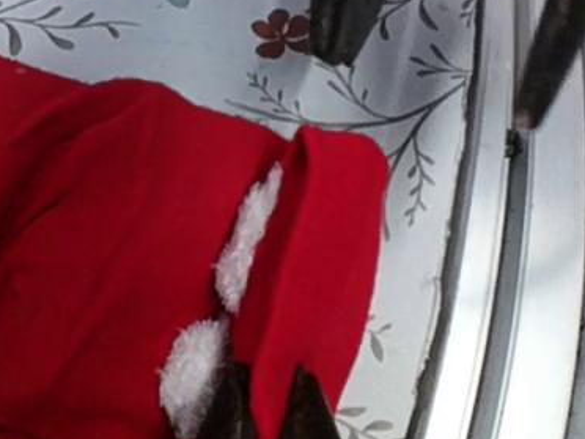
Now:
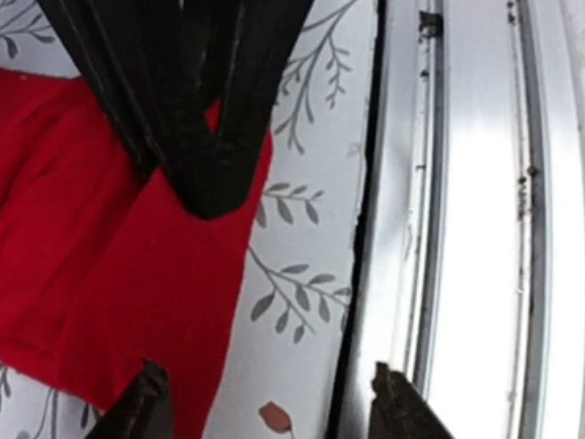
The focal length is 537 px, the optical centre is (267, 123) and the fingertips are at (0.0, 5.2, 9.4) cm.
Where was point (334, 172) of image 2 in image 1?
[405, 303]
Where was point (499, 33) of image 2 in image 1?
[574, 166]
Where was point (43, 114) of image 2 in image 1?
[56, 124]
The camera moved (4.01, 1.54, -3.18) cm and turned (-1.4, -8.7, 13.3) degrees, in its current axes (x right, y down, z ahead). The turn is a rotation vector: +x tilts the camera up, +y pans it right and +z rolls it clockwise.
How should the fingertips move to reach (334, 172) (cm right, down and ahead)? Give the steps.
In image 1: (405, 303)
Lens distortion: large, but it mostly cancels out here
Corrected for the turn = (405, 303) rotated by (1.4, 8.7, -13.3) degrees = (533, 251)
Parallax in x = 533 − 334 = 199 px
Pixels from centre = 533 − 267 = 266 px
Depth = (focal length × move right − pixels from centre × move ahead) / parallax = (537 × 4.01 − 266 × (-3.18)) / 199 = (2153.37 − (-845.88)) / 199 = 2999.25 / 199 = 15.1 cm
Right of the camera = (x − centre x) × depth / focal length = (334 − 267) × 15.1 / 537 = 1.9 cm
Down from the camera = (y − centre y) × depth / focal length = (172 − 123) × 15.1 / 537 = 1.4 cm
From the fingertips = (right, down, depth) − fingertips = (1.9, 1.4, 15.1) − (0.0, 5.2, 9.4) = (1.9, -3.8, 5.7) cm
Would closing now pinch that exact spot? no
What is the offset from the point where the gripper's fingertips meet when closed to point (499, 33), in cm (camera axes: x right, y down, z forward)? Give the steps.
In image 1: (574, 166)
Lens distortion: too large to triangulate
Depth ≈ 15.8 cm
Right of the camera ≈ 7.4 cm
Down from the camera ≈ -2.8 cm
From the fingertips = (right, down, depth) − fingertips = (7.4, -2.8, 15.8) − (0.0, 5.2, 9.4) = (7.4, -8.0, 6.4) cm
Would closing now pinch that exact spot? no
